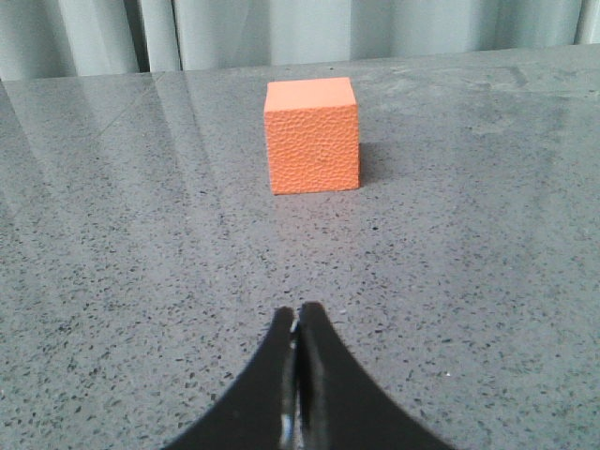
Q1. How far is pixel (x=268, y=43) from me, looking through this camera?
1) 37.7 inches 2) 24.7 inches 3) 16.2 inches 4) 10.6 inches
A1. 2) 24.7 inches

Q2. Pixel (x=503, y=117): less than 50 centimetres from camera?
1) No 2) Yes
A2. 2) Yes

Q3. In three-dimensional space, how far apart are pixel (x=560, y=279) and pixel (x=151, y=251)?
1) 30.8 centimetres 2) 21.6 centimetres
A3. 2) 21.6 centimetres

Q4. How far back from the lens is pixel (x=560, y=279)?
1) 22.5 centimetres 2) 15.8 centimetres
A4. 1) 22.5 centimetres

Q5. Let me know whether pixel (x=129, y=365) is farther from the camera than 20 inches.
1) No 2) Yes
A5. 1) No

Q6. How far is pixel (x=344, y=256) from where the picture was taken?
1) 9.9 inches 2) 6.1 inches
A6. 1) 9.9 inches

